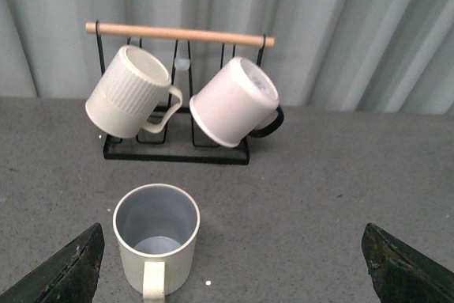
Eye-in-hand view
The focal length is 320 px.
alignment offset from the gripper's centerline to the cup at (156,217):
left: 6.0 centimetres, then down: 16.5 centimetres
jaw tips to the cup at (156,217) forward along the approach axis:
20.3 centimetres
